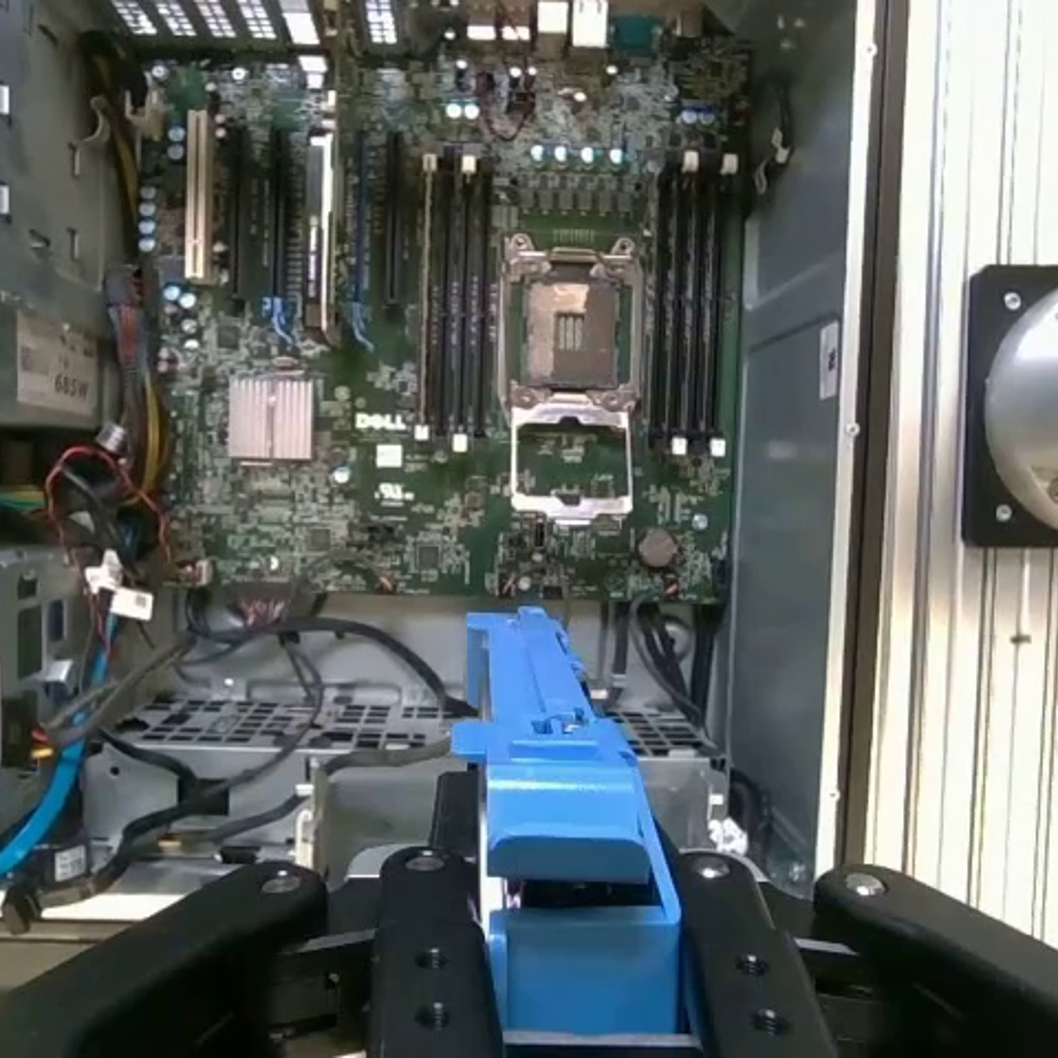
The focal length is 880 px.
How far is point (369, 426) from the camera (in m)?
0.47
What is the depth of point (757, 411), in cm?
44.8
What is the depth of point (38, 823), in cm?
33.6
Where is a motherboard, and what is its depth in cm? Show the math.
Location: (450, 258)
Opposite edges: (157, 289), (739, 313)
Size in pixels = sqrt((739 - 157)**2 + (313 - 289)**2) = 582 px
True size ~ 30.9 cm
Distance = focal length * true size / size in pixels = 880 * 30.9 / 582 = 46.7 cm
